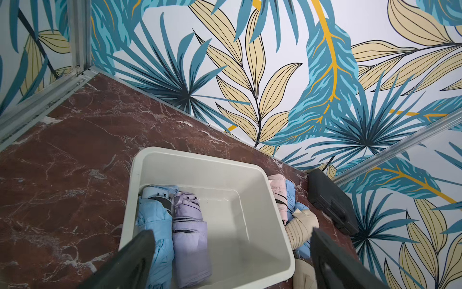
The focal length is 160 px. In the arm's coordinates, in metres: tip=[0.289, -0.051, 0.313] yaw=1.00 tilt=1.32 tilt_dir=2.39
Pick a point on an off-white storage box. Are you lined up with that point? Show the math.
Off-white storage box: at (249, 245)
Going straight down, the gripper lands: below the image
Offset right in the image: about 0.228 m
Offset up in the image: about 0.088 m
Image right, in the arm's axes = (cos(yaw), sin(yaw)) = (cos(1.00), sin(1.00)) = (0.540, 0.841)
Image up, in the arm's axes = (-sin(yaw), cos(yaw)) = (-0.841, 0.540)
Move = offset right * image right + offset up * image up = 0.228 * (0.540, 0.841) + 0.088 * (-0.841, 0.540) = (0.049, 0.239) m
Goal = tip + move = (0.289, -0.051) + (0.049, 0.239) = (0.338, 0.188) m
Distance to move = sqrt(0.049^2 + 0.239^2) = 0.244 m
Lined up (within 0.02 m)? 0.244 >= 0.02, so no
